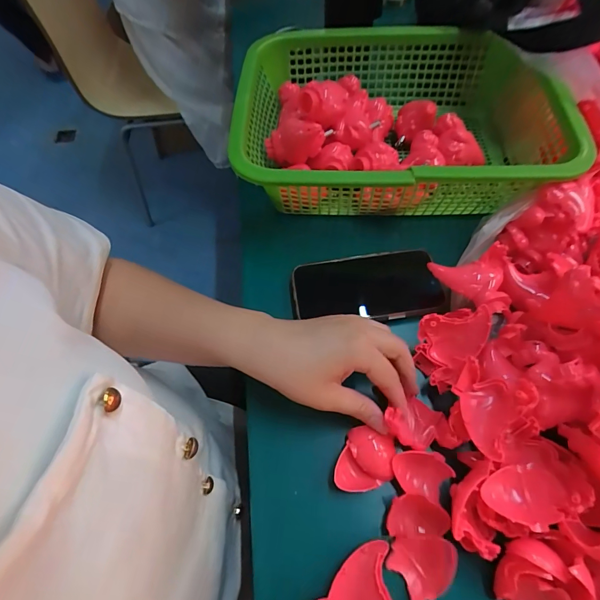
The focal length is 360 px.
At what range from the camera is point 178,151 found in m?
1.442

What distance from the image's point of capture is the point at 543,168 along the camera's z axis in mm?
314

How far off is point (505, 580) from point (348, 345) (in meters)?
0.181

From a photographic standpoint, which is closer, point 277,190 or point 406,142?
point 277,190

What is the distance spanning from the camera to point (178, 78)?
93.1 cm

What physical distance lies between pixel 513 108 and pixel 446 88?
90 millimetres

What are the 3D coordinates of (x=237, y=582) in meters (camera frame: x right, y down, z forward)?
(-0.056, 0.259, 0.328)

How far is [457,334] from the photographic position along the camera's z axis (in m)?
0.309

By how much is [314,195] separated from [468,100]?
0.287 metres

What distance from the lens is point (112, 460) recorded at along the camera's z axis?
18.2cm

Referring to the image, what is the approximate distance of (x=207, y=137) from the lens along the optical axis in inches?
40.32

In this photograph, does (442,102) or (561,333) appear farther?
(442,102)

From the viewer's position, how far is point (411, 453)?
0.273 m

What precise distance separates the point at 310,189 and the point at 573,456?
31.2 cm

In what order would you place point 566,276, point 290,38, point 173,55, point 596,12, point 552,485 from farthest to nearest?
1. point 173,55
2. point 290,38
3. point 596,12
4. point 566,276
5. point 552,485

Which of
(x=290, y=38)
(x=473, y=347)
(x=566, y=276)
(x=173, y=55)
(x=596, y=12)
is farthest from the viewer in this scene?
(x=173, y=55)

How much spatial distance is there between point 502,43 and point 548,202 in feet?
0.746

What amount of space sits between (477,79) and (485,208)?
20.2cm

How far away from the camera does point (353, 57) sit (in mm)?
459

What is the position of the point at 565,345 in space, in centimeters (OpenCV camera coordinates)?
(20.3, 3.4, 26.7)

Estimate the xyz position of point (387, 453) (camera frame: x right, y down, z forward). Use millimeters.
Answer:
(69, 122, 281)

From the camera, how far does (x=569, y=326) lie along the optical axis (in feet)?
0.888

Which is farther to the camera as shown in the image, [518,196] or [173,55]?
[173,55]
